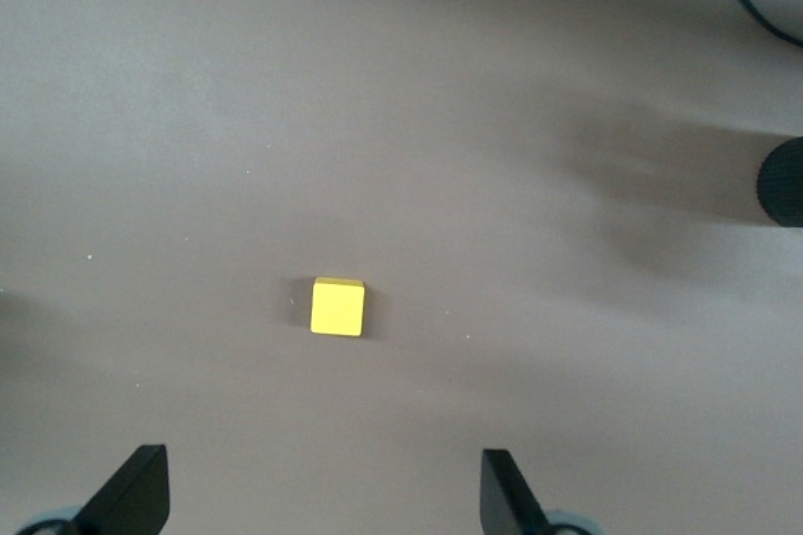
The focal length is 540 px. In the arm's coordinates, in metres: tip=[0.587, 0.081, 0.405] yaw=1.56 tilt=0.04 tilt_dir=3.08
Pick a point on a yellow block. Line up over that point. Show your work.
Yellow block: pixel (338, 299)
Where the gripper would land: (349, 300)
Offset right in the picture ≈ -0.011 m
Offset up in the picture ≈ 0.001 m
Picture right, in the arm's axes = (cos(yaw), sin(yaw)) = (cos(1.56), sin(1.56)) = (0.011, 1.000)
Picture up, in the arm's axes = (-sin(yaw), cos(yaw)) = (-1.000, 0.011)
Move = offset right × picture right + offset up × picture up = -0.011 × (0.011, 1.000) + 0.001 × (-1.000, 0.011) = (-0.001, -0.011) m
Goal = tip + move = (0.587, 0.081) + (-0.001, -0.011) = (0.586, 0.070) m
Length of the move = √((-0.001)² + (-0.011)²) = 0.011 m
Lined up already (within 0.02 m)? 0.011 < 0.02, so yes
